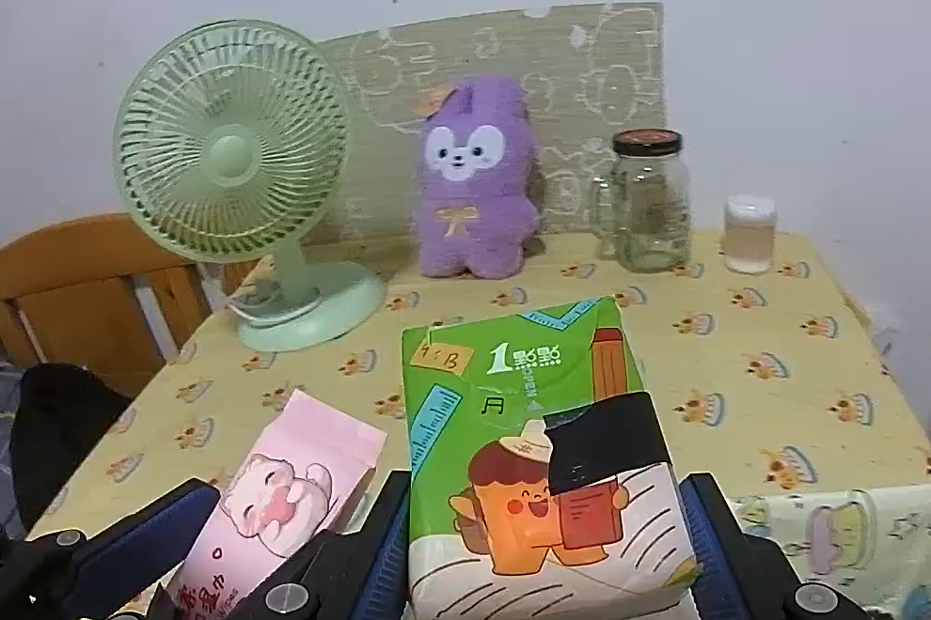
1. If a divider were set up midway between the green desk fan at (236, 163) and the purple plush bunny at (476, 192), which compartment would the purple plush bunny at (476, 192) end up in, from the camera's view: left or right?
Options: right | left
right
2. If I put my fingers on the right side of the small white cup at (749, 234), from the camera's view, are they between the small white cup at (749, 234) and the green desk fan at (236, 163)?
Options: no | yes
no
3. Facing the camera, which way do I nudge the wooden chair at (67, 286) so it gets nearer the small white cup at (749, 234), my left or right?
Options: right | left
left
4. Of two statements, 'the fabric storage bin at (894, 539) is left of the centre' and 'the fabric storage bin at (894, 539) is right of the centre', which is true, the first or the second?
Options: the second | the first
the second
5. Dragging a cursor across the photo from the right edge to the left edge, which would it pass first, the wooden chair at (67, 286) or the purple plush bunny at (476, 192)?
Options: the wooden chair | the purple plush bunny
the purple plush bunny
